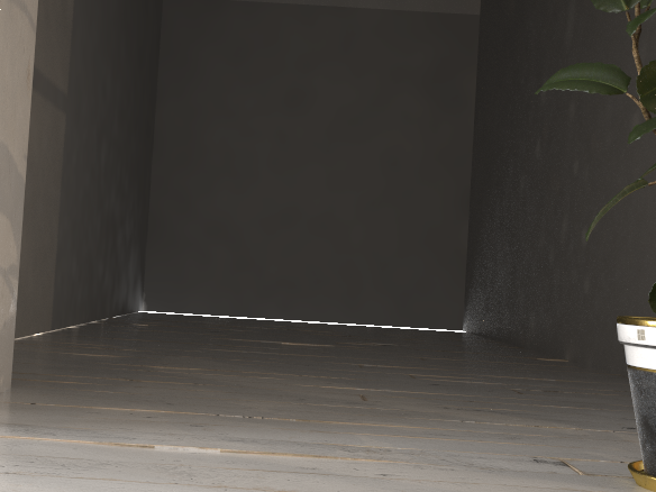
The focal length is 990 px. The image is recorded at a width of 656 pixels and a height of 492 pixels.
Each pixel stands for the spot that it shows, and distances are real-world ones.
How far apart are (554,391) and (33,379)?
176cm

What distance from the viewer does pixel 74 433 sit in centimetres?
190

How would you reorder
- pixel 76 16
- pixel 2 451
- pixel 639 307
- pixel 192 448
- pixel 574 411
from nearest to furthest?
pixel 2 451
pixel 192 448
pixel 574 411
pixel 639 307
pixel 76 16

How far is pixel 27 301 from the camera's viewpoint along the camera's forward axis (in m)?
4.36

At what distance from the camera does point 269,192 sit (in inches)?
323

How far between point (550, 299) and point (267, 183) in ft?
10.5

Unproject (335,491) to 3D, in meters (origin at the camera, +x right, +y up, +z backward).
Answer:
(0.01, -0.38, -1.55)

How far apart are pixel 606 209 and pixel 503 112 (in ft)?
17.8

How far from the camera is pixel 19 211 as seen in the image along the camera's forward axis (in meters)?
2.51

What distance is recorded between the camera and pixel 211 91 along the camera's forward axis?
820 cm

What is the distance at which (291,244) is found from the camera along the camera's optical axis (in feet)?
26.9

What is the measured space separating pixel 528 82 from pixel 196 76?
2.97 meters

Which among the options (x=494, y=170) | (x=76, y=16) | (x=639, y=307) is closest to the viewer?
(x=639, y=307)

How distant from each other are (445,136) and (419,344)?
288cm

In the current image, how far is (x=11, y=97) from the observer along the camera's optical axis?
7.78 feet

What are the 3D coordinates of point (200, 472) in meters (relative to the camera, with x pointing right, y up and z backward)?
(-0.21, -0.37, -1.62)

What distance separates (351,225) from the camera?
8215 millimetres

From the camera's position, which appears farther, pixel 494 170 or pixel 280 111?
pixel 280 111

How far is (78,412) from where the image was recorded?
2200mm

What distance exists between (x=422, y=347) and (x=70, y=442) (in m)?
3.85

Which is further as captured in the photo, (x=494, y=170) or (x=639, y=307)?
(x=494, y=170)

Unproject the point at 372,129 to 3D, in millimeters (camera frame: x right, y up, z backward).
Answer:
(363, 962, -8248)

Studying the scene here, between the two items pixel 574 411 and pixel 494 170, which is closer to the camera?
pixel 574 411
